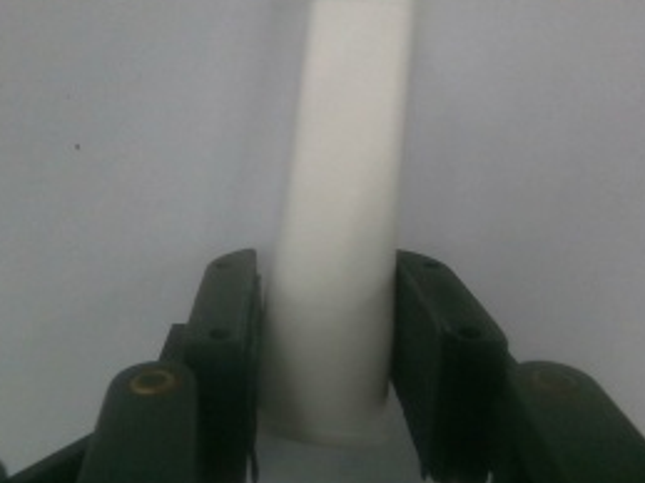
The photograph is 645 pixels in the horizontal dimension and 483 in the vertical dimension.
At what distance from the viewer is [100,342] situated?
0.356ft

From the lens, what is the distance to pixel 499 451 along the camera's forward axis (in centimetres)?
7.2

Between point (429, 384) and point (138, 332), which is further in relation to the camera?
point (138, 332)

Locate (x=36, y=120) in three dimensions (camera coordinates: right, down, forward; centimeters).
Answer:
(-6.2, -2.6, 11.2)

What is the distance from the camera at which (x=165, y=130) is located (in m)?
0.11

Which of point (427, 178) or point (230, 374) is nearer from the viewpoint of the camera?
point (230, 374)

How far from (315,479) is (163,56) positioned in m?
0.10

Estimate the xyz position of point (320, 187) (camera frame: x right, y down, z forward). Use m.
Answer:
(-0.001, -0.008, 0.083)

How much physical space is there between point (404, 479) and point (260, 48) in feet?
0.32

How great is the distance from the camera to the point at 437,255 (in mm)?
118

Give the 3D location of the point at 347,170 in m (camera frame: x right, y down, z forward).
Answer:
(0.004, -0.011, 0.083)

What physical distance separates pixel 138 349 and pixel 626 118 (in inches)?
4.62

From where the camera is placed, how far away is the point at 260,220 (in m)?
0.12

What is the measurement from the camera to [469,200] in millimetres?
120

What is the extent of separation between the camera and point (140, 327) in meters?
0.11

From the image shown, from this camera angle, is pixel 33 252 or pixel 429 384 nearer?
pixel 429 384

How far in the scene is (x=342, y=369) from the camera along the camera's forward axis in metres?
0.09

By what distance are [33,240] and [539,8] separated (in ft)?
0.40

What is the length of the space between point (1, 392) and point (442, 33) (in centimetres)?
12.2

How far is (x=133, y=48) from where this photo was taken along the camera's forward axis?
0.12 metres

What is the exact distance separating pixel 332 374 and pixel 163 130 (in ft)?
0.21
